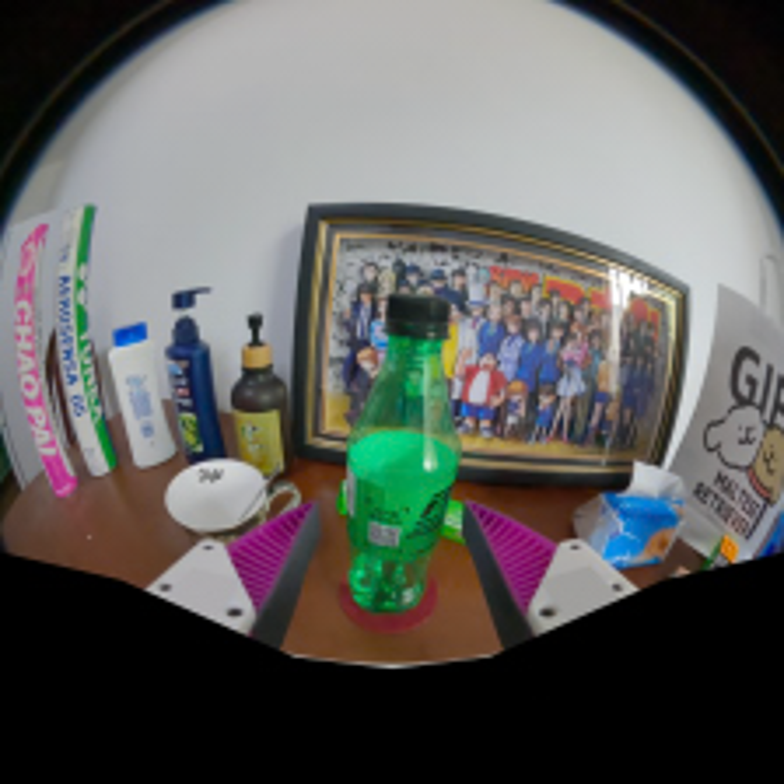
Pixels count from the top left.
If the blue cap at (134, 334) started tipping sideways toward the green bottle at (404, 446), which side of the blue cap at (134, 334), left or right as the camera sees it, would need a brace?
right
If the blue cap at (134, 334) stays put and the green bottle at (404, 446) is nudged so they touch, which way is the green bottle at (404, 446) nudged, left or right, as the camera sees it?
left
